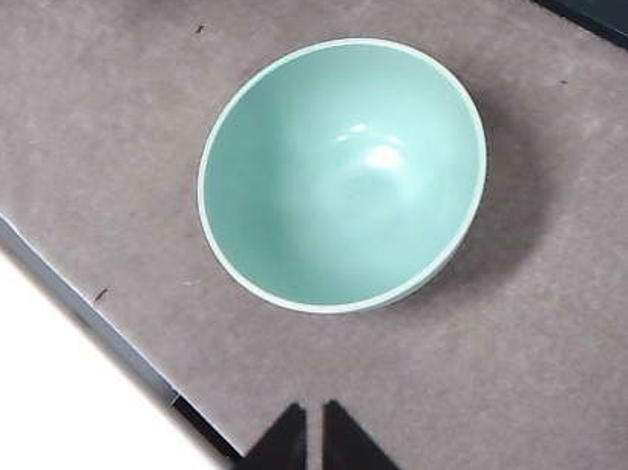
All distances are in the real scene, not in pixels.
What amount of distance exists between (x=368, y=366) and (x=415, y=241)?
0.199 ft

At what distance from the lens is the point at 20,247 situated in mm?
381

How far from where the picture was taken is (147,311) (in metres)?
0.345

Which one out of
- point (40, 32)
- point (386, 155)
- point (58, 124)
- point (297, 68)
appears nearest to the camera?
point (297, 68)

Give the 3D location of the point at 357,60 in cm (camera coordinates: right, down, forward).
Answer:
(1.9, -7.7, 31.0)

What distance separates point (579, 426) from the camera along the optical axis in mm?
275

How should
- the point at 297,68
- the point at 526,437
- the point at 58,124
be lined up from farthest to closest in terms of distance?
the point at 58,124 > the point at 297,68 > the point at 526,437

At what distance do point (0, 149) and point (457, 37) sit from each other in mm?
263

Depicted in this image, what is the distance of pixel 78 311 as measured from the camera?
358 millimetres

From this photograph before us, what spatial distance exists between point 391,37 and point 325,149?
0.236 ft

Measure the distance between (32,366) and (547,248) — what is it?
258 mm

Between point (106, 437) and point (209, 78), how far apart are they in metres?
0.195

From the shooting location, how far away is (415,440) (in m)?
0.291

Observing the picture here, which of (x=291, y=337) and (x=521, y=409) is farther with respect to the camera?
(x=291, y=337)

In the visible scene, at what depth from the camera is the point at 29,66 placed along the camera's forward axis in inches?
16.47

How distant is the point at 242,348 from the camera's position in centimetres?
32.6

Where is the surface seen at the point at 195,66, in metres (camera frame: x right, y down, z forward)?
(-0.066, -0.093, 0.386)

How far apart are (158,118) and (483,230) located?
0.611ft

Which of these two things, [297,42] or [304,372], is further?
[297,42]

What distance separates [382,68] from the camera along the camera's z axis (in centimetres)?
31.0

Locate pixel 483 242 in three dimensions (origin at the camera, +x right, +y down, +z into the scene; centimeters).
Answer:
(7.6, 0.4, 31.1)

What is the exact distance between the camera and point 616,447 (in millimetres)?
269

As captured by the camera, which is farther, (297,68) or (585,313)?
(297,68)
